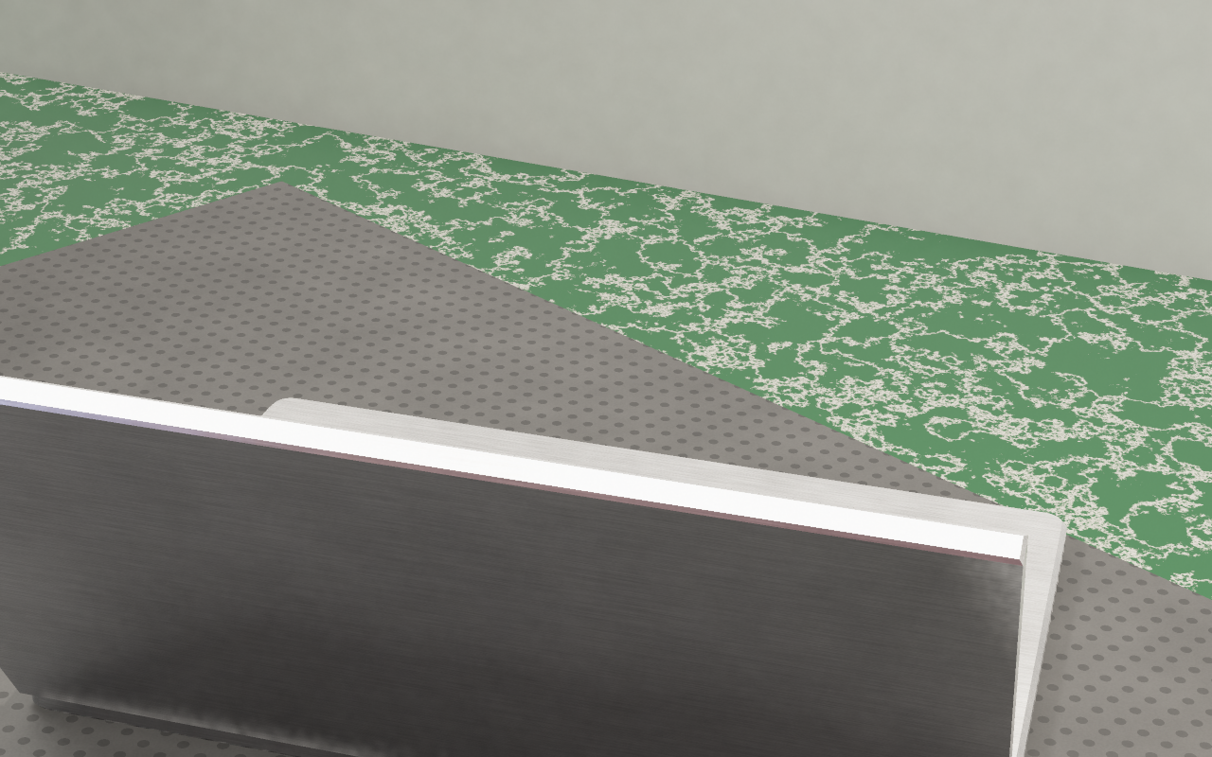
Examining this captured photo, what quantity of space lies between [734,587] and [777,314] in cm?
237.0

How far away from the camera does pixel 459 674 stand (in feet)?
2.119

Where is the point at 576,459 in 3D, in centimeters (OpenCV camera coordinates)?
(-1.1, 3.1, 89.0)

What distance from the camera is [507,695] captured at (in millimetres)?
650

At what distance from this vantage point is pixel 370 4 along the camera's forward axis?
3361mm

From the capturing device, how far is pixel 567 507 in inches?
21.43

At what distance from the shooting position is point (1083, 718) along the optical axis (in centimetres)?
76.3

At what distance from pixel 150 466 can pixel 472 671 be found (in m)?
0.115

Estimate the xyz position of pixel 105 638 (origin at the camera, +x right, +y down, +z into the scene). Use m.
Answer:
(-0.149, 0.077, 0.689)

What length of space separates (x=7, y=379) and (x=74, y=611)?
0.123 m

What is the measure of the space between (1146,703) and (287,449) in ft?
1.145

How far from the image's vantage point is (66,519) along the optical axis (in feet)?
2.040

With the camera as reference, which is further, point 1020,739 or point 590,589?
point 1020,739

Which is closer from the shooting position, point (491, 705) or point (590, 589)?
point (590, 589)

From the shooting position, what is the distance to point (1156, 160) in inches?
118.59

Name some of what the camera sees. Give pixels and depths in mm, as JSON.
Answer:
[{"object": "laptop", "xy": [497, 590], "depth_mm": 593}]

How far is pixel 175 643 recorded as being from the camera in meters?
0.679

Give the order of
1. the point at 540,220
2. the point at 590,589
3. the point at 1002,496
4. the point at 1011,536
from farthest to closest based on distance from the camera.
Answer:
the point at 540,220
the point at 1002,496
the point at 590,589
the point at 1011,536
